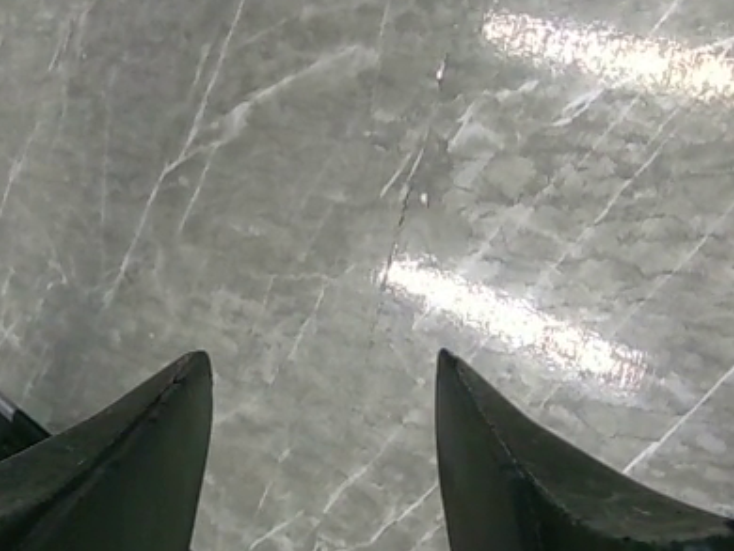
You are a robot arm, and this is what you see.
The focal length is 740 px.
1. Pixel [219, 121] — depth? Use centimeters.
In camera coordinates, pixel [219, 121] has a depth of 40.1cm.
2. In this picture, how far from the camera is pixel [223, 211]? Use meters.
The depth of pixel [223, 211] is 0.406m.
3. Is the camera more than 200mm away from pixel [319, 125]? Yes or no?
Yes.
